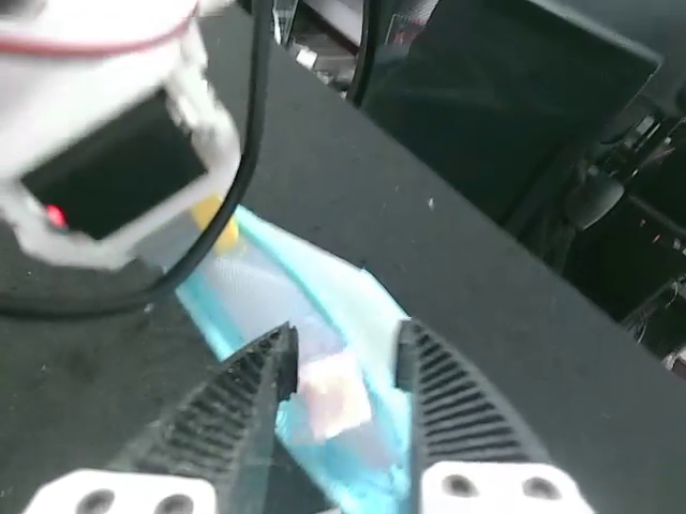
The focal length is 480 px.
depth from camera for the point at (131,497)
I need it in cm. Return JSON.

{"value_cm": 6.9}

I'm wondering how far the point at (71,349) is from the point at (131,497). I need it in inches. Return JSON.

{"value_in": 8.2}

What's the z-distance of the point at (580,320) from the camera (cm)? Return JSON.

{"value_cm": 39.4}

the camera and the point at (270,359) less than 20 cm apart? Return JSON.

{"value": true}

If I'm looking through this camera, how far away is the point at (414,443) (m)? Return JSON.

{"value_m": 0.088}

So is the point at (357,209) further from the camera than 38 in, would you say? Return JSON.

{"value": false}

